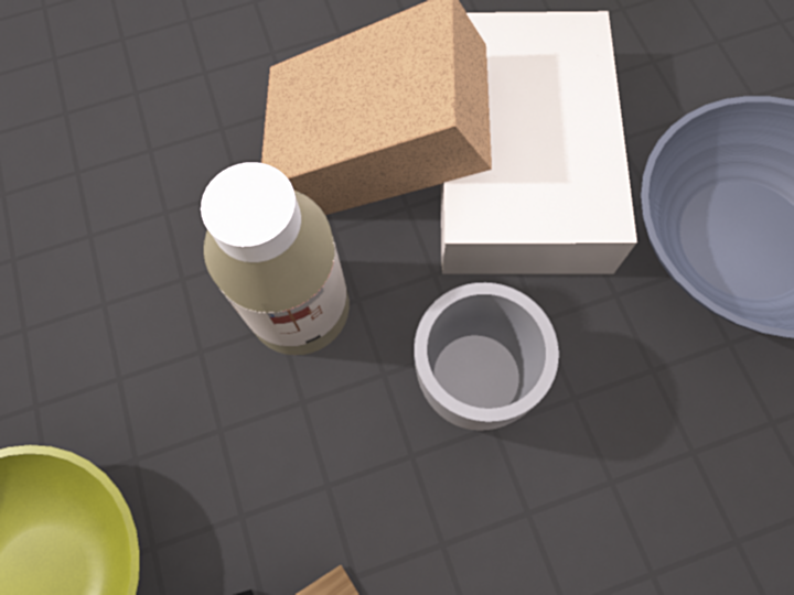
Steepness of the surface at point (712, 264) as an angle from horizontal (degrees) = 0 degrees
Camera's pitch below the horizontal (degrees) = 70 degrees
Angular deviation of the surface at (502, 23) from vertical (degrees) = 90 degrees
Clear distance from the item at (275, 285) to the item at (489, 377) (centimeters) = 3.7 cm
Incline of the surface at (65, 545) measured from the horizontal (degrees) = 0 degrees
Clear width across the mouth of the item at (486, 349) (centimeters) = 4.4 cm
